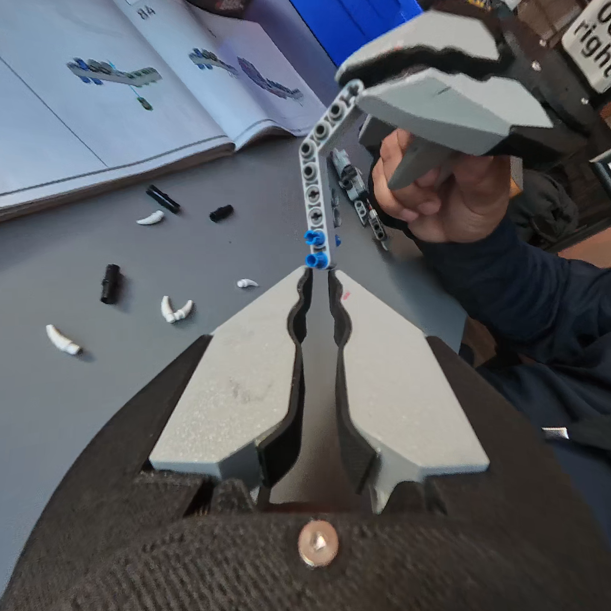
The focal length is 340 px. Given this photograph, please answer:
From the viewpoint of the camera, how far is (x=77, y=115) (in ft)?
0.536

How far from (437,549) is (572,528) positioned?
25mm

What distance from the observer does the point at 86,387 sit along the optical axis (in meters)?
0.124

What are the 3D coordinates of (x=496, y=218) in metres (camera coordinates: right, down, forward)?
(0.131, -0.060, 0.227)

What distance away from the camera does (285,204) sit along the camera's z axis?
0.812ft

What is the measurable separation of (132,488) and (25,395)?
0.252 feet

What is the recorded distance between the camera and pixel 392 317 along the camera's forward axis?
102 millimetres

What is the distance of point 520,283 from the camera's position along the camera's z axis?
0.326m

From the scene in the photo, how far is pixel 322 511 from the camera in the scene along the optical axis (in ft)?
0.517

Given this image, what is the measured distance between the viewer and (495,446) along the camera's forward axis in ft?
0.215

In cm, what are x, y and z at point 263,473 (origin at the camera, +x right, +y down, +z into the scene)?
(-0.8, 3.5, 7.2)

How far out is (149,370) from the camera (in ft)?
0.456

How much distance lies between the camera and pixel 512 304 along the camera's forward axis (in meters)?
0.341

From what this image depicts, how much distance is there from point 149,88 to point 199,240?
0.091 m

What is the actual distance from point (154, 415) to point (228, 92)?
8.94 inches

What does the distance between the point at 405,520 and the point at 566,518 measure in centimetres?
2.8

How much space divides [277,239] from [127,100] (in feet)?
0.348

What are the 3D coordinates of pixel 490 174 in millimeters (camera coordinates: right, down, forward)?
(103, -73, 184)
